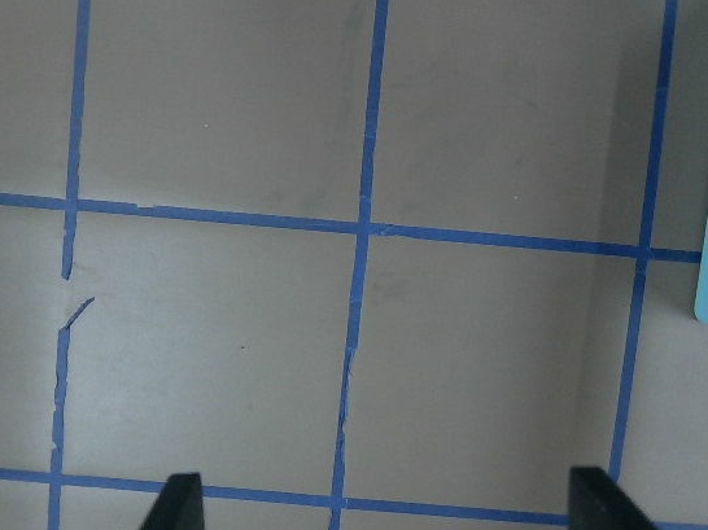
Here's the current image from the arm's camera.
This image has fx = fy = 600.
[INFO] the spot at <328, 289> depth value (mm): 510
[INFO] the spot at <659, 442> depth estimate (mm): 526
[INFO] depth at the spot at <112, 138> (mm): 495
